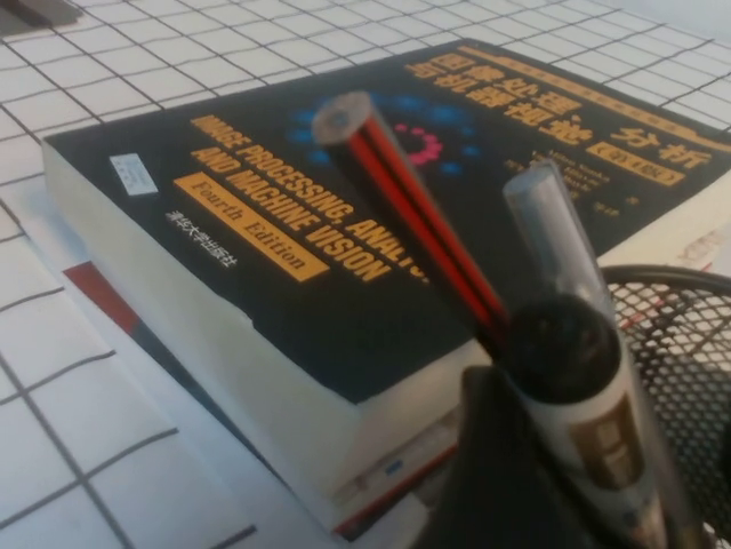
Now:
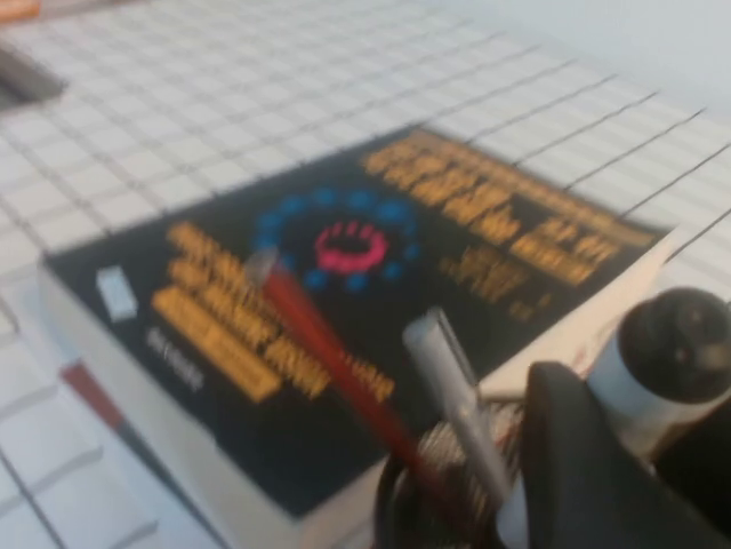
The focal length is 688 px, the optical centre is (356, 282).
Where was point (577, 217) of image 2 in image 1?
[658, 127]
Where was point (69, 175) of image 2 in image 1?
[83, 88]
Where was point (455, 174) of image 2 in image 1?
[515, 82]
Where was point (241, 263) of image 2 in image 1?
[275, 157]
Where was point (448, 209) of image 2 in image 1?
[510, 114]
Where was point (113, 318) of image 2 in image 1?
[131, 197]
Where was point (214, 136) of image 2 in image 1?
[240, 59]
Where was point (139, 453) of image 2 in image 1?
[157, 361]
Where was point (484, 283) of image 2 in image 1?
hidden
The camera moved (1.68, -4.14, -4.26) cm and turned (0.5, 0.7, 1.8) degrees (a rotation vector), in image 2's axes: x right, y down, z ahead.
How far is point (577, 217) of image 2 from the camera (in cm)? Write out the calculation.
Match in image 1: (658, 127)
Lens distortion: small
Without the rotation = (658, 127) rotated by (-0.5, -0.7, -1.8) degrees = (643, 125)
Disparity in y = 125 - 217 = -92 px
Pixels from centre = 125 - 282 = -157 px
Depth = (focal length * move down - pixels from centre * move ahead) / disparity = (688 * (-4.14) - (-157) * (-4.26)) / (-92) = (-2848.32 - 668.82) / (-92) = -3517.14 / (-92) = 38.2 cm
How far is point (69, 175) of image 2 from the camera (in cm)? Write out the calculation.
Match in image 1: (83, 88)
Lens distortion: small
Without the rotation = (83, 88) rotated by (-0.5, -0.7, -1.8) degrees = (68, 102)
Disparity in y = 102 - 175 = -73 px
Pixels from centre = 102 - 282 = -180 px
Depth = (focal length * move down - pixels from centre * move ahead) / disparity = (688 * (-4.14) - (-180) * (-4.26)) / (-73) = (-2848.32 - 766.8) / (-73) = -3615.12 / (-73) = 49.5 cm
